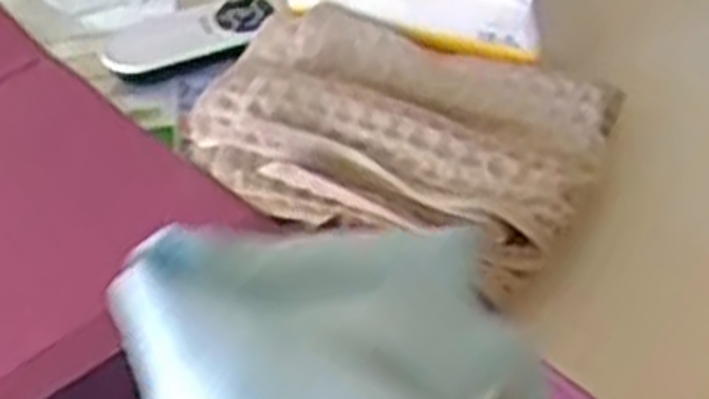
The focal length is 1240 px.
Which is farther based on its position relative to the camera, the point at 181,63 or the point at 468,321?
the point at 181,63

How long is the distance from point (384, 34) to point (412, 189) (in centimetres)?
11.8

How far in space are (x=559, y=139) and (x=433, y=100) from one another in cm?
8.6

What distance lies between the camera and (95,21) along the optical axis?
2.604 ft

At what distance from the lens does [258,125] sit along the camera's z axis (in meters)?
0.66

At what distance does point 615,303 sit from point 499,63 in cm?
23.1

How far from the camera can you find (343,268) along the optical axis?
34.9 centimetres

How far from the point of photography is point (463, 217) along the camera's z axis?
0.62 metres

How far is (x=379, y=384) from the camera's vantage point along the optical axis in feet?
1.04

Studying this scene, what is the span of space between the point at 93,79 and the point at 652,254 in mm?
370

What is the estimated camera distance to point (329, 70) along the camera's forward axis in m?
0.73

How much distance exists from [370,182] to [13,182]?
0.20m

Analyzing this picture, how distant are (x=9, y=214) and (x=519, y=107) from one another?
0.931ft

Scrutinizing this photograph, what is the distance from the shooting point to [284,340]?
0.33 meters

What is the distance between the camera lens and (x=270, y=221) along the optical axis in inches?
25.33

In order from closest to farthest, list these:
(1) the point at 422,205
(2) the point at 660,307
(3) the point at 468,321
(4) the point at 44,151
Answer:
1. (3) the point at 468,321
2. (1) the point at 422,205
3. (4) the point at 44,151
4. (2) the point at 660,307

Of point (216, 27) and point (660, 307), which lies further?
point (660, 307)

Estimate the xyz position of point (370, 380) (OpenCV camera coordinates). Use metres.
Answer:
(0.004, 0.046, 0.319)

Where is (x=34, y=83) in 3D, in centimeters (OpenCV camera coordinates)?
(-19.7, -7.2, 75.6)

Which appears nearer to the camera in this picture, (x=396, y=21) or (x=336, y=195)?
(x=336, y=195)

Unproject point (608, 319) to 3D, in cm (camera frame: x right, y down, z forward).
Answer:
(17.7, 8.4, 87.1)

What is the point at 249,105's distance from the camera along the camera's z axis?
26.48 inches

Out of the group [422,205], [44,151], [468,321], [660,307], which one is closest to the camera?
[468,321]
